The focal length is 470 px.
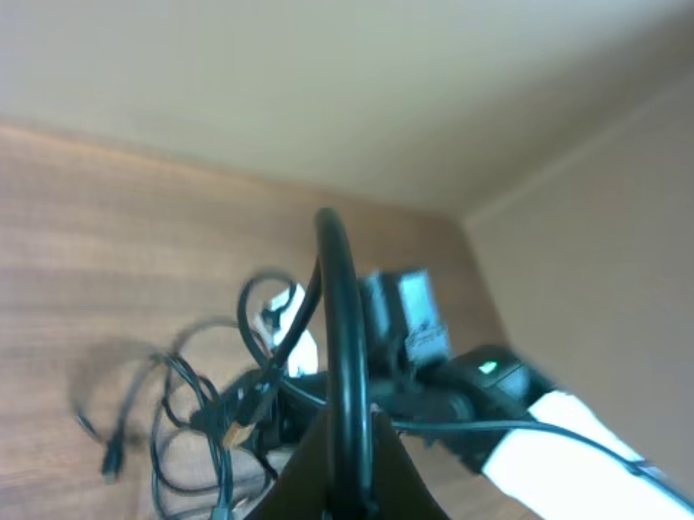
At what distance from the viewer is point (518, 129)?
804 millimetres

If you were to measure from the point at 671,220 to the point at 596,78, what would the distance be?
26.8 centimetres

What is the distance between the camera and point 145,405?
0.480 meters

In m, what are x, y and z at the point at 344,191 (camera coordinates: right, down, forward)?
(-0.004, -0.123, 0.843)

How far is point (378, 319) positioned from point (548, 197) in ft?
2.337

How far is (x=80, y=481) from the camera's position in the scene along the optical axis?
0.417 m

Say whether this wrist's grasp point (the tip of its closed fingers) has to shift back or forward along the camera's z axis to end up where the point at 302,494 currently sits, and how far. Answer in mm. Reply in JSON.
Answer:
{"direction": "back", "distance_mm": 36}

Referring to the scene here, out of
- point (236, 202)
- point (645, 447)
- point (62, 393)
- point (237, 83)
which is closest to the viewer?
point (62, 393)

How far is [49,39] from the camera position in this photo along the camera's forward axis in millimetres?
459

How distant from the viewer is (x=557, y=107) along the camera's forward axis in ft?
2.551

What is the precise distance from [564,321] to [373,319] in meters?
0.662

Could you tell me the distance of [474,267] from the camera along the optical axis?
100.5 centimetres

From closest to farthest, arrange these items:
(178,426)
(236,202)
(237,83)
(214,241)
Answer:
1. (178,426)
2. (237,83)
3. (214,241)
4. (236,202)

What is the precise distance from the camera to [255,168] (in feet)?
2.363

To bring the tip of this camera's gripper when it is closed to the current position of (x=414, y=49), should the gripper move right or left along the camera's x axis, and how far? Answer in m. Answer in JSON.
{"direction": "right", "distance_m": 0.084}

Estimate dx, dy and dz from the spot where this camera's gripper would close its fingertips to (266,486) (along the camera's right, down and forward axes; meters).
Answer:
(-0.090, 0.216, 0.422)

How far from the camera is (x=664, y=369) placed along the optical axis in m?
0.750

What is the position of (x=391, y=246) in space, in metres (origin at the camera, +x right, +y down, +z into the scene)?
(0.081, -0.025, 0.859)

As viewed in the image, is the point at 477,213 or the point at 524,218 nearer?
the point at 524,218

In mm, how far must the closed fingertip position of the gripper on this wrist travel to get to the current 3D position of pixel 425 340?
255

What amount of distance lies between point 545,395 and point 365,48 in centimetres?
45.0

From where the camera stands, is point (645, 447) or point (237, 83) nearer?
point (237, 83)

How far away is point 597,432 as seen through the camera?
11.17 inches

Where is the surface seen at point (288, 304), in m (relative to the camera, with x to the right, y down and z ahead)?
(-0.052, 0.039, 0.419)

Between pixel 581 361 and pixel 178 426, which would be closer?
pixel 178 426

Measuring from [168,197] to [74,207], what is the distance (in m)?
0.114

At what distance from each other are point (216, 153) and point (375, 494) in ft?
2.173
